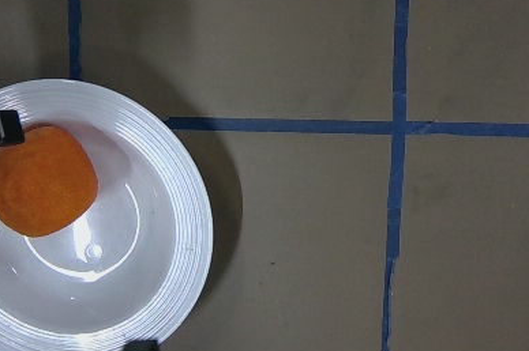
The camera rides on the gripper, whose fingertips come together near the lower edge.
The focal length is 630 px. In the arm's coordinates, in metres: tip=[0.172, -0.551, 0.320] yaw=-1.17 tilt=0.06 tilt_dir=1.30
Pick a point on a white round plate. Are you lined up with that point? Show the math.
White round plate: pixel (56, 301)
Going straight down, the gripper lands at: (338, 163)
Offset right in the image ~ -0.223 m
Offset up in the image ~ -0.104 m
Image right, in the arm's axes = (cos(yaw), sin(yaw)) = (cos(-1.17), sin(-1.17)) = (0.390, -0.921)
Image up, in the arm's axes = (-sin(yaw), cos(yaw)) = (0.921, 0.390)
Move = offset right * image right + offset up * image up = -0.223 * (0.390, -0.921) + (-0.104) * (0.921, 0.390) = (-0.183, 0.165) m
Goal = tip + move = (0.172, -0.551) + (-0.183, 0.165) = (-0.011, -0.386) m
Length of the move = sqrt((-0.183)**2 + 0.165**2) = 0.246 m
Lined up (within 0.02 m)? 0.246 >= 0.02, so no
